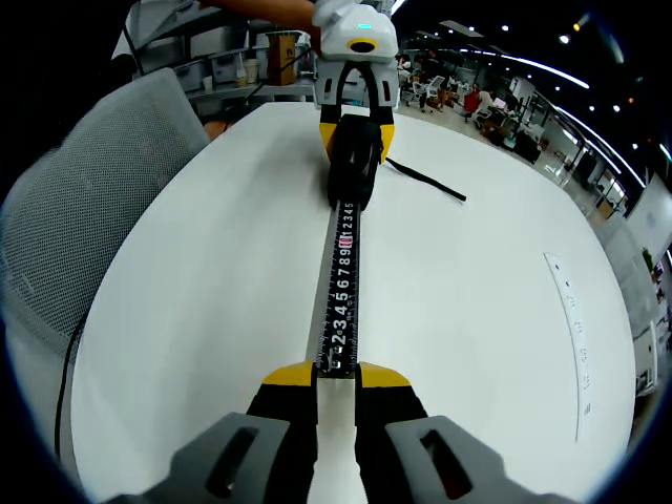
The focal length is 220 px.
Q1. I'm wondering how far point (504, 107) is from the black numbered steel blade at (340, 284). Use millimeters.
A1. 5004 mm or so.

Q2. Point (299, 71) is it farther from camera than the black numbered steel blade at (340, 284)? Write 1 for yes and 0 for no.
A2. 1

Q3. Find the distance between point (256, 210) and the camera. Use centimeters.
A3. The depth is 21.5 cm.

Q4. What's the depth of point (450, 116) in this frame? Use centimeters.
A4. 327.0 cm from the camera.

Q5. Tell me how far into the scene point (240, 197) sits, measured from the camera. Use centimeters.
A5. I'd say 22.5 cm.

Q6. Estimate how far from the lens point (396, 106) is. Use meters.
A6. It's about 0.202 m away.

